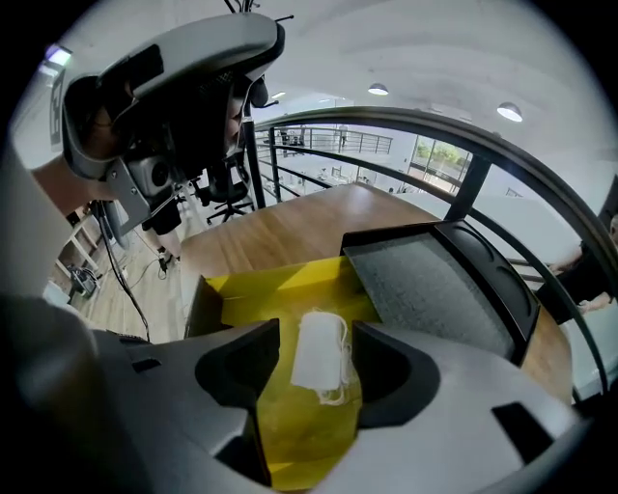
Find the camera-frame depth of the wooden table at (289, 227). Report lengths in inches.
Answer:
11.8 in
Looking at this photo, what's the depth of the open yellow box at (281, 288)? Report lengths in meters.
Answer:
0.182 m
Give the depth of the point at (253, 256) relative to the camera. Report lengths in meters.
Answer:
0.239 m
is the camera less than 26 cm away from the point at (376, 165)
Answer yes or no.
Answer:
No
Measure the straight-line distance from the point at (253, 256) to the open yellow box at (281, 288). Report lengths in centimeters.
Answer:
9.1 cm
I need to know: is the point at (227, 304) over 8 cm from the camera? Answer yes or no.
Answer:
Yes
